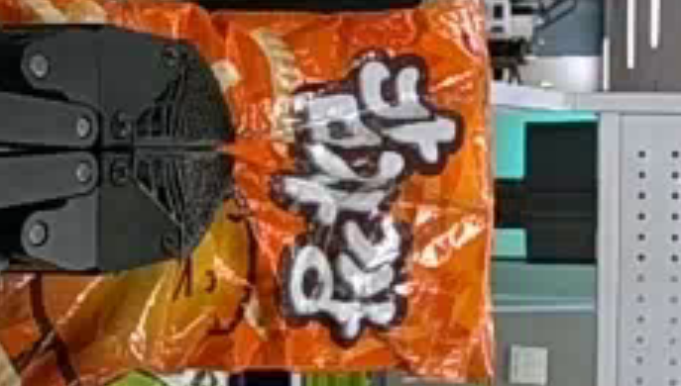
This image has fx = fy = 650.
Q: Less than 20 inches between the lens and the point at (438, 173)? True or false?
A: true
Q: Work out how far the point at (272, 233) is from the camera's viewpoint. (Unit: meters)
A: 0.253 meters
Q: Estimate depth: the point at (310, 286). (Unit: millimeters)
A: 257 millimeters
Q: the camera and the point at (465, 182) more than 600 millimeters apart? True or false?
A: false
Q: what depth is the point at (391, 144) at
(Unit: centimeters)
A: 24.9 centimeters
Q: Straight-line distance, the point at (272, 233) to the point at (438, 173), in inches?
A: 2.7 inches
